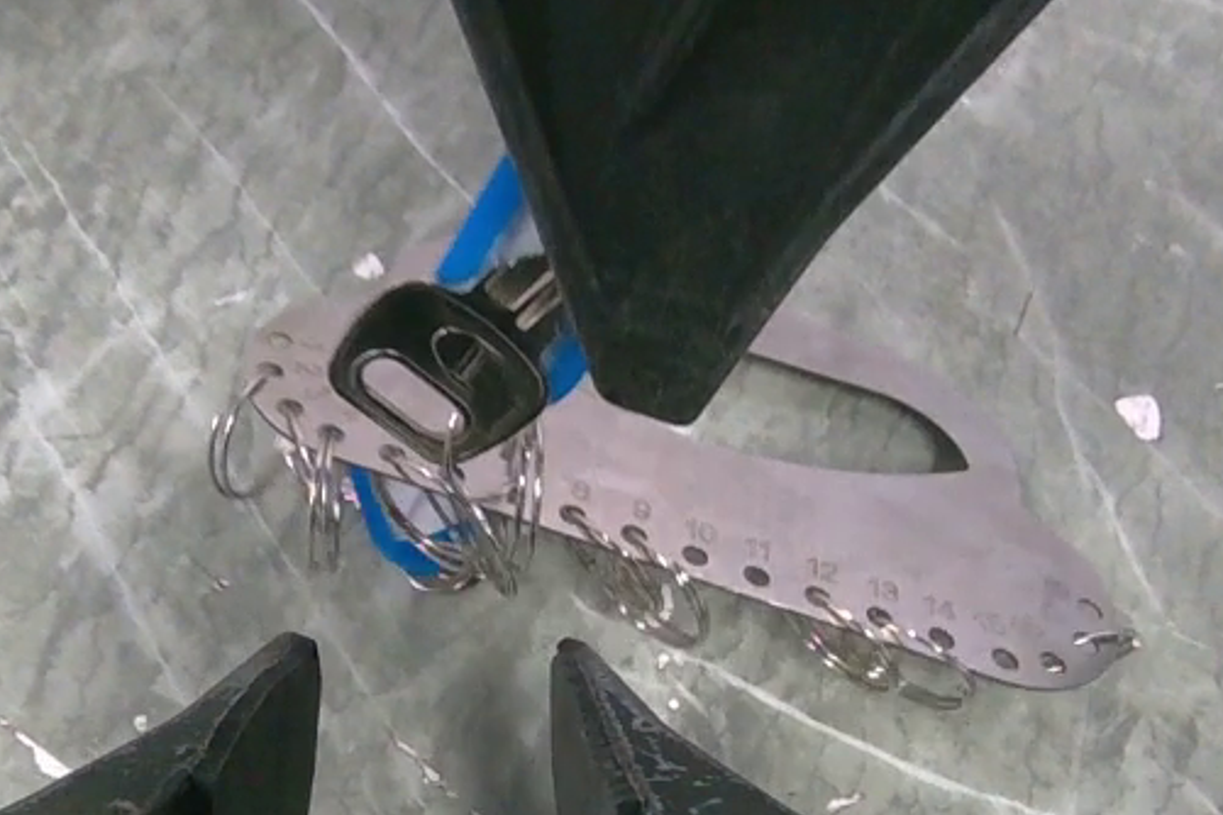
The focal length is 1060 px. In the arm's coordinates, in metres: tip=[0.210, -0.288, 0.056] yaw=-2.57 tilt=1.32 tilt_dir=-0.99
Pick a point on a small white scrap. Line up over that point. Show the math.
Small white scrap: pixel (1136, 406)
Where the gripper would land: (445, 727)
Error right in the picture ≈ 0.138 m
Error up in the picture ≈ 0.065 m
Picture right, in the arm's axes = (cos(yaw), sin(yaw)) = (cos(-2.57), sin(-2.57)) = (-0.841, -0.541)
Picture up, in the arm's axes = (-sin(yaw), cos(yaw)) = (0.541, -0.841)
Move = error right × picture right + error up × picture up = 0.138 × (-0.841, -0.541) + 0.065 × (0.541, -0.841) = (-0.081, -0.129) m
Goal = tip + move = (0.210, -0.288) + (-0.081, -0.129) = (0.129, -0.417) m
Length of the move = √((-0.081)² + (-0.129)²) = 0.152 m
Lined up to begin with (within 0.02 m)? 0.152 ≥ 0.02, so no
